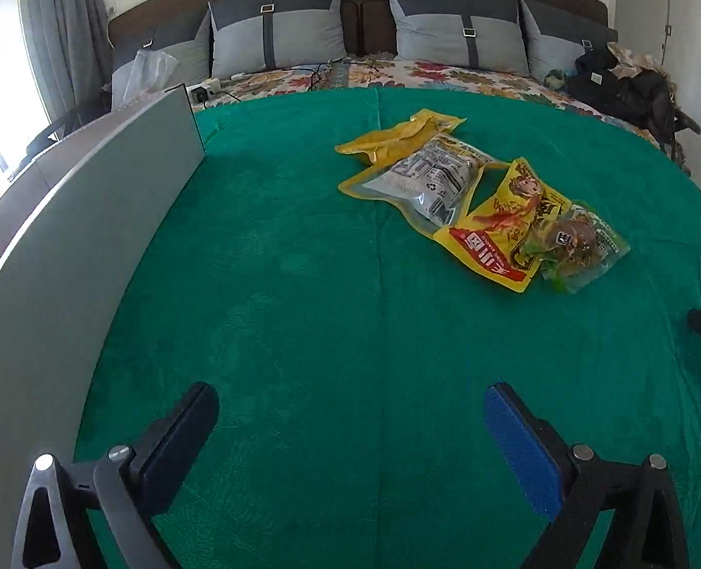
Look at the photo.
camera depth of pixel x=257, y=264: 20.2 cm
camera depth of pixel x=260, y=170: 28.8 cm
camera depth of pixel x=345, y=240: 21.2 cm
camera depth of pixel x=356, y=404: 13.9 cm
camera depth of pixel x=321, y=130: 34.2 cm
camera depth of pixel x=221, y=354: 16.0 cm
